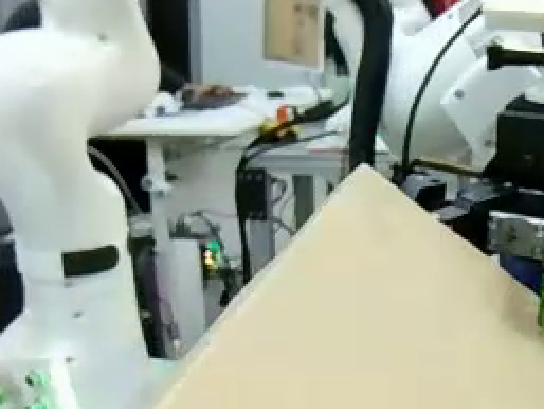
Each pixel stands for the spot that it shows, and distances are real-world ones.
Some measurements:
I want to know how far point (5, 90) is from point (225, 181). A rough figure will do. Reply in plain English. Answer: I get 190 cm.
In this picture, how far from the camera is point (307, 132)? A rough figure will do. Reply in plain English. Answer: Its depth is about 240 cm.
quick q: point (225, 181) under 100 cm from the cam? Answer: no
